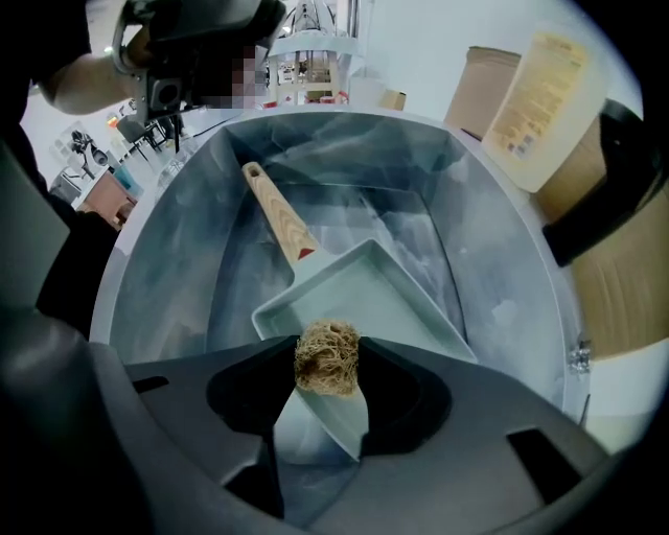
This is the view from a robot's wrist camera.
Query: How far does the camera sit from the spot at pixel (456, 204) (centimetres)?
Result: 18.9 centimetres
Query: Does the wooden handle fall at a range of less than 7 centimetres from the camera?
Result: no
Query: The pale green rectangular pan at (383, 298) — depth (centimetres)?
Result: 18.7 centimetres
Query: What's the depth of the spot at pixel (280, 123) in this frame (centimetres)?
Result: 17.0 centimetres
